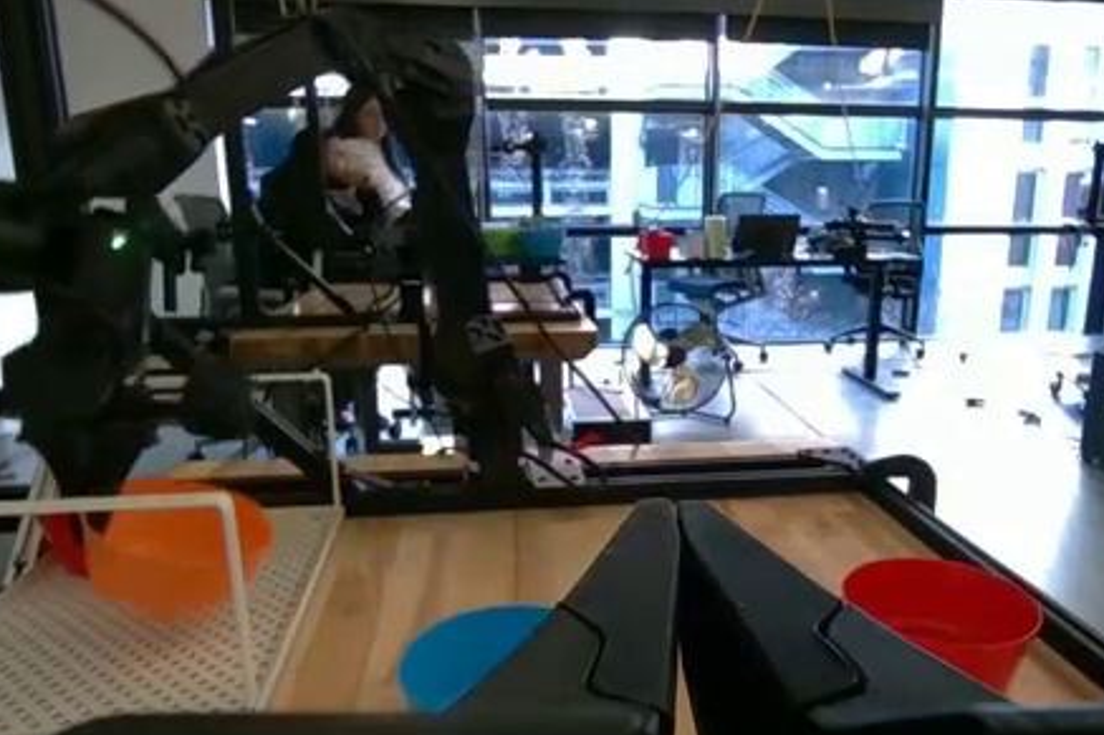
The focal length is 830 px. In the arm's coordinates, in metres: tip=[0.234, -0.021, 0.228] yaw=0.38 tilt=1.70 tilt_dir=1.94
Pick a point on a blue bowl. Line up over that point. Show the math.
Blue bowl: pixel (458, 650)
Where the gripper would land: below the picture
Error right in the picture ≈ -0.108 m
Error up in the picture ≈ 0.335 m
Picture right, in the arm's axes = (cos(yaw), sin(yaw)) = (cos(0.38), sin(0.38)) = (0.929, 0.371)
Picture up, in the arm's axes = (-sin(yaw), cos(yaw)) = (-0.371, 0.929)
Move = error right × picture right + error up × picture up = -0.108 × (0.929, 0.371) + 0.335 × (-0.371, 0.929) = (-0.225, 0.271) m
New position = tip + move = (0.234, -0.021) + (-0.225, 0.271) = (0.009, 0.250) m
Distance to move = √((-0.225)² + 0.271²) = 0.352 m
Lined up to begin with (within 0.02 m)? 0.352 ≥ 0.02, so no
